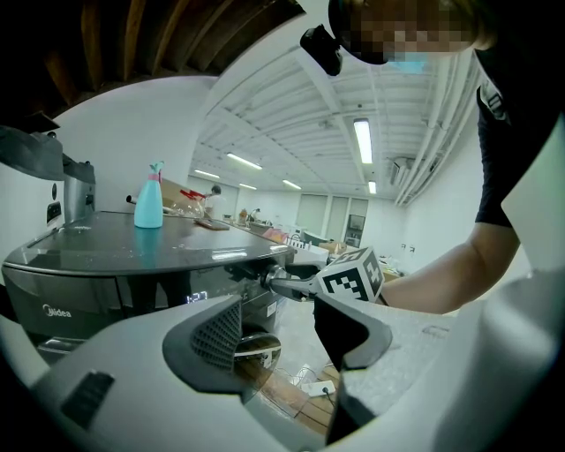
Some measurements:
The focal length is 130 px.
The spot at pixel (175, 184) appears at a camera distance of 4.0 feet.
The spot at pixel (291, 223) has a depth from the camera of 18.3 feet.
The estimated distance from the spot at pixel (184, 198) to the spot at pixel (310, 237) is 16.0 feet.
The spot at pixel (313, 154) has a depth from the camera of 10.6 feet.
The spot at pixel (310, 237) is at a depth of 17.3 feet.
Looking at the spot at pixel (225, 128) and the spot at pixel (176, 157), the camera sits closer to the spot at pixel (176, 157).
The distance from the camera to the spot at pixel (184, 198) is 2.6 feet.
